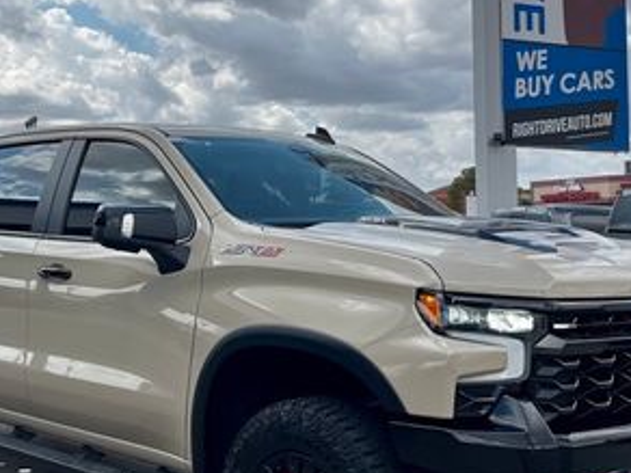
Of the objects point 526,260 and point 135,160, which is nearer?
point 526,260

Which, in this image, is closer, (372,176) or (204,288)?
(204,288)

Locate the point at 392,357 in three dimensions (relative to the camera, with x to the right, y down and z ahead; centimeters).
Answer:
(25, 39, 383)

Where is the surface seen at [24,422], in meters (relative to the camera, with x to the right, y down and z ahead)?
(-1.34, 0.85, 5.34)

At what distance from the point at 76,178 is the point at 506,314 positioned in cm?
235

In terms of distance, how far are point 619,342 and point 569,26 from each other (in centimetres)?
1297

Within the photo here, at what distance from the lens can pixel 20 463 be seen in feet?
22.0

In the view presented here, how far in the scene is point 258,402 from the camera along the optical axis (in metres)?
4.50

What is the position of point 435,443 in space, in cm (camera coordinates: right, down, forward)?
(38, 66, 376)

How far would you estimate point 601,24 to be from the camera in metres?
16.7

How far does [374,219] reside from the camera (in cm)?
478

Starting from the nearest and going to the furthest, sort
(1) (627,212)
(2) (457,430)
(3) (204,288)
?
(2) (457,430) → (3) (204,288) → (1) (627,212)

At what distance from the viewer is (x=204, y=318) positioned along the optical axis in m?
4.39

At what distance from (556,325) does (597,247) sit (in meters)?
0.64

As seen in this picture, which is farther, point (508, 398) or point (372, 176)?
point (372, 176)

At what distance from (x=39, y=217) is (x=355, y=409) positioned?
2.12 meters

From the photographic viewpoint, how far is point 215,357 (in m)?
4.29

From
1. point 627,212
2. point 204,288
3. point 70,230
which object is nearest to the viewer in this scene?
point 204,288

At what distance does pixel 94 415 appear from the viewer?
4863 millimetres

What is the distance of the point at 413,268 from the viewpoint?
12.7 ft

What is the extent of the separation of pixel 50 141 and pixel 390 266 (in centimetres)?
238

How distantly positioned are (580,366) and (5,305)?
8.97 feet

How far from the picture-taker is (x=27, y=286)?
5.23 metres
